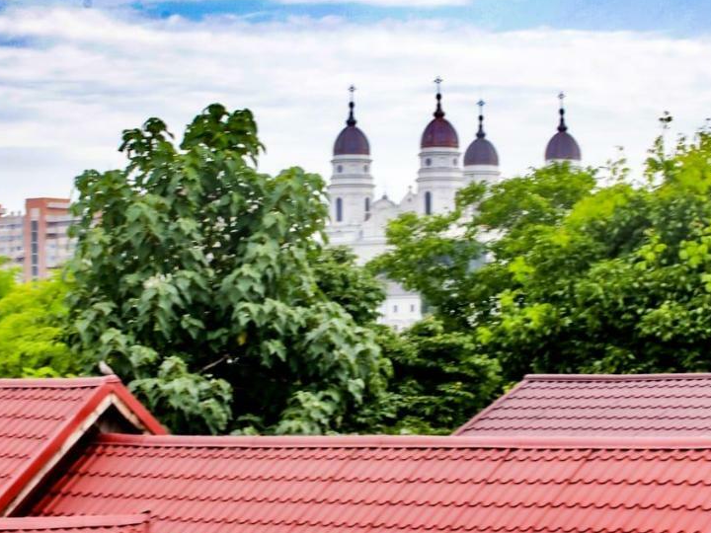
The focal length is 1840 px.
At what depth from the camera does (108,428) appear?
65.6ft

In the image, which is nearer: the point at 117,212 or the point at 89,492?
the point at 89,492

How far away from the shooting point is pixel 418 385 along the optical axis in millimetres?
41567

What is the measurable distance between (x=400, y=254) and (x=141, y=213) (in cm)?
4148

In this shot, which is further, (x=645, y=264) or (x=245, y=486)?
(x=645, y=264)

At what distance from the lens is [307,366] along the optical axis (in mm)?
31409

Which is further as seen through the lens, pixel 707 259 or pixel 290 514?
pixel 707 259

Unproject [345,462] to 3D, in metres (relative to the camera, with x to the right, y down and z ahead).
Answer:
(-0.10, 1.87, 17.60)

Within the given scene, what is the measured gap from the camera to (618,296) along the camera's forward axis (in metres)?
41.1

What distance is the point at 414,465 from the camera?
1705 centimetres

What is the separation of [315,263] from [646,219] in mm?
10935

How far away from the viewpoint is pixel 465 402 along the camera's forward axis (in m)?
41.1

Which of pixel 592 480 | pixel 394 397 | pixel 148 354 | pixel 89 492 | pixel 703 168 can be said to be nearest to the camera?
pixel 592 480

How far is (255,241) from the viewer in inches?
1222

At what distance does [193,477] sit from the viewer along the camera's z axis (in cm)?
1837

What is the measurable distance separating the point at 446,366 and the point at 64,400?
880 inches

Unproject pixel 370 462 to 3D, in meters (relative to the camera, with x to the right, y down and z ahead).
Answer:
(0.14, 1.85, 17.42)

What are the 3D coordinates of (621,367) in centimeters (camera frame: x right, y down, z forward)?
(581, 221, 4026)

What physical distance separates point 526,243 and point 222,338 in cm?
2933

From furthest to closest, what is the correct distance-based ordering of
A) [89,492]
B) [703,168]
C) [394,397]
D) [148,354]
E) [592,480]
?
[703,168]
[394,397]
[148,354]
[89,492]
[592,480]

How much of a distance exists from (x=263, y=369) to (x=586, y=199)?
22.6 metres

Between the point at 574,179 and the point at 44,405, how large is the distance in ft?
188

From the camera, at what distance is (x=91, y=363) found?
30986 mm
